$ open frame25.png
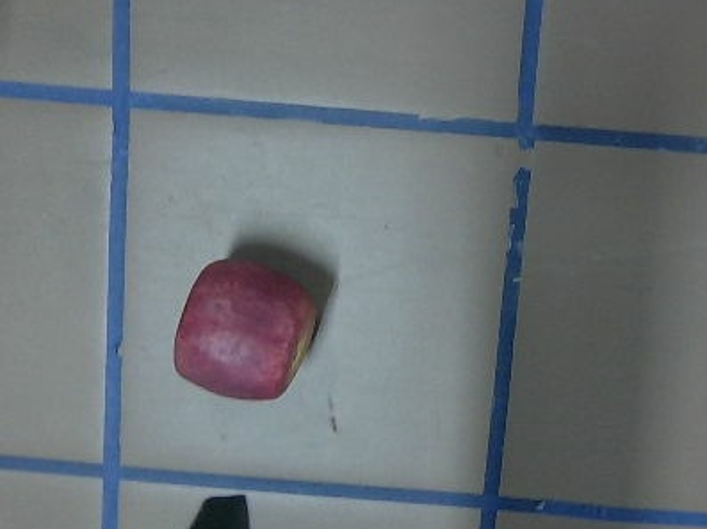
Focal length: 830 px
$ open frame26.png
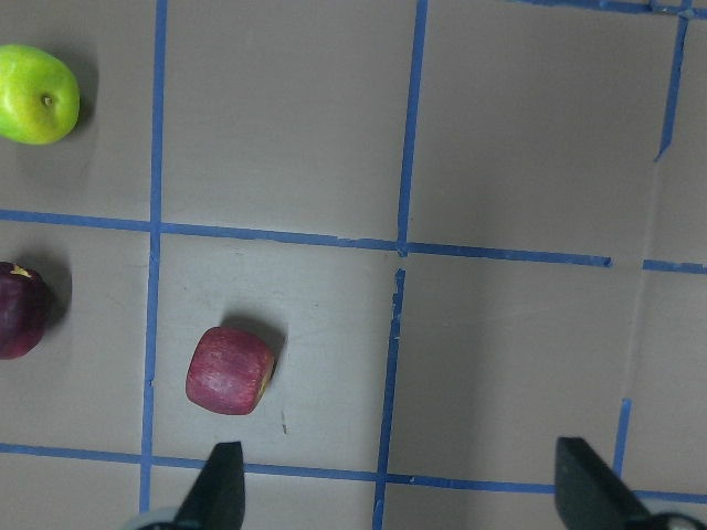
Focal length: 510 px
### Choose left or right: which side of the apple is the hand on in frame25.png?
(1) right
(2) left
1

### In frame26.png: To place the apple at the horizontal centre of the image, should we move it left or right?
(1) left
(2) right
2

